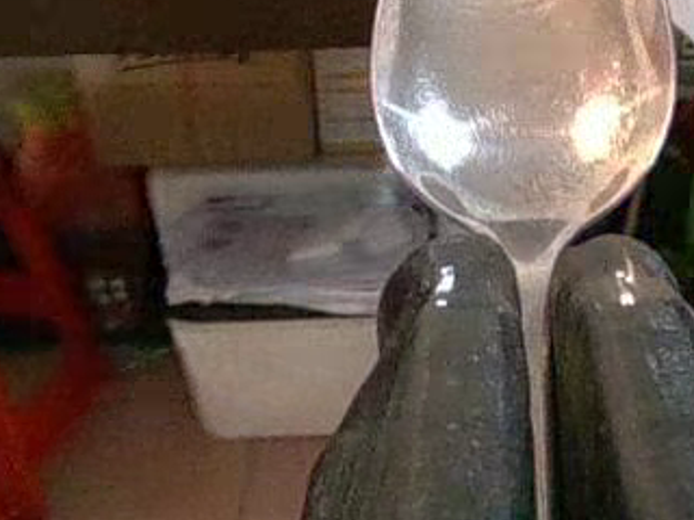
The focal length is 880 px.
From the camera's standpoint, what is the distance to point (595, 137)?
0.111 metres

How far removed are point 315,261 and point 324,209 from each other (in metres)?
0.121

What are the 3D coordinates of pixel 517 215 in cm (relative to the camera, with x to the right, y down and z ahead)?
(2.2, -0.6, 11.3)

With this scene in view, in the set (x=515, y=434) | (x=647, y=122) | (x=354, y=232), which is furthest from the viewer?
(x=354, y=232)

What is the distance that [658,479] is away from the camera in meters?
0.059

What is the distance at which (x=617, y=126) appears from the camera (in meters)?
0.110

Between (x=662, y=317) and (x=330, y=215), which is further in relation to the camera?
(x=330, y=215)

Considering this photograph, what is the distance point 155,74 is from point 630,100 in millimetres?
1151

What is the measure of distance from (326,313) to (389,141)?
38.35 inches

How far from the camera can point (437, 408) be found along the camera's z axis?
0.217ft

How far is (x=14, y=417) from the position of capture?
1.085 m

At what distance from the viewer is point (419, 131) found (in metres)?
0.120

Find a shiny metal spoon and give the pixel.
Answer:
[521,16]

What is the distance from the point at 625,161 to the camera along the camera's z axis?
0.110 metres

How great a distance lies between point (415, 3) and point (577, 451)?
74 mm

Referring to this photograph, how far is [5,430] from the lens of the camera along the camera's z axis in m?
1.069

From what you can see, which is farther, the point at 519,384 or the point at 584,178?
the point at 584,178

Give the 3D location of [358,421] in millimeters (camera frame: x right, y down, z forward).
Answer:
(1, 13, 71)
